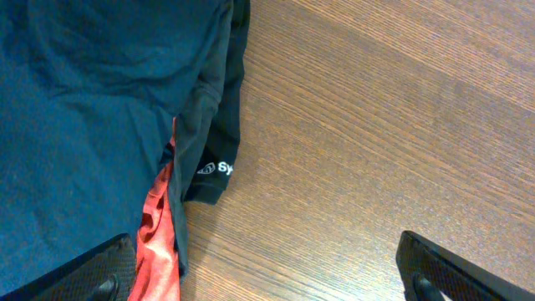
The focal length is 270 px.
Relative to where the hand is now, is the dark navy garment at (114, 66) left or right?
left
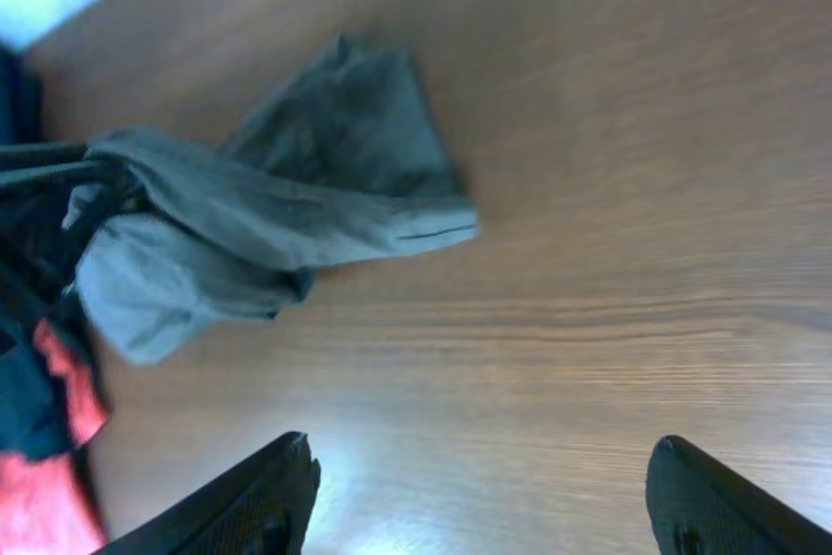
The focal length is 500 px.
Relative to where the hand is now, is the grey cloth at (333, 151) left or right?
left
